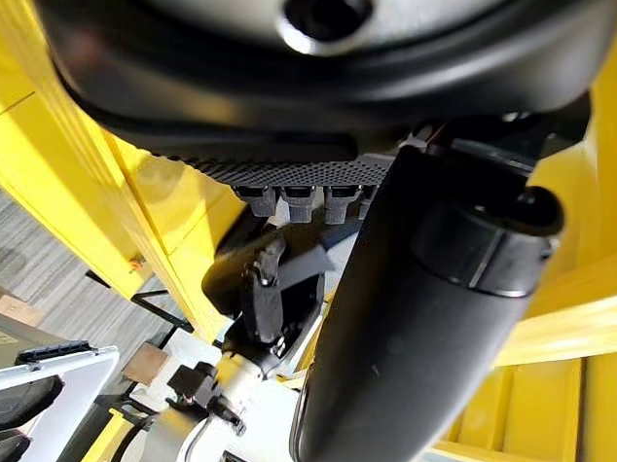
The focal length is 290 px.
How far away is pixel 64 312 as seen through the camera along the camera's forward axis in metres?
1.106

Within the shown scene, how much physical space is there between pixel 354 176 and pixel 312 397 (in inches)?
2.55

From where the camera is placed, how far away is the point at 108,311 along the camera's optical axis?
1381 mm

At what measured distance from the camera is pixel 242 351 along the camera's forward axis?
285mm

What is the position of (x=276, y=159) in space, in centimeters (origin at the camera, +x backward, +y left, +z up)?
(-7.1, 0.7, 1.7)

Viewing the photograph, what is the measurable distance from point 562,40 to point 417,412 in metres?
0.069

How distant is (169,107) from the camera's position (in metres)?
0.053

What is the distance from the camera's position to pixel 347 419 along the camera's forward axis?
2.78 inches

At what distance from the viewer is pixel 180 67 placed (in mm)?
46

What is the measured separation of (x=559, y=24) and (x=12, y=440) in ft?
2.821

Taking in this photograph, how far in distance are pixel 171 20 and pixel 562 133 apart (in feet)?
0.197

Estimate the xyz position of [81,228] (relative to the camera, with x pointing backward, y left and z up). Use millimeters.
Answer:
(-730, 540, 6)

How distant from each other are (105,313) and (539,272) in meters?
1.660

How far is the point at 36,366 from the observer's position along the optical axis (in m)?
0.432

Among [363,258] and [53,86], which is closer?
[363,258]

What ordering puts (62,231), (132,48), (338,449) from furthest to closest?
(62,231) → (338,449) → (132,48)

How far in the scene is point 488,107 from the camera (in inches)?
1.76

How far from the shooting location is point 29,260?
0.859m

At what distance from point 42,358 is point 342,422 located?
0.587 meters

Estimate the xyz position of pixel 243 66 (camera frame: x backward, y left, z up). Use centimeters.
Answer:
(-4.5, 0.9, 2.4)

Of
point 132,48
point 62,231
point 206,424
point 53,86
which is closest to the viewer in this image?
point 132,48

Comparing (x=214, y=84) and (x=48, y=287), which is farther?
(x=48, y=287)

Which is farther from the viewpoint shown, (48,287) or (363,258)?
(48,287)
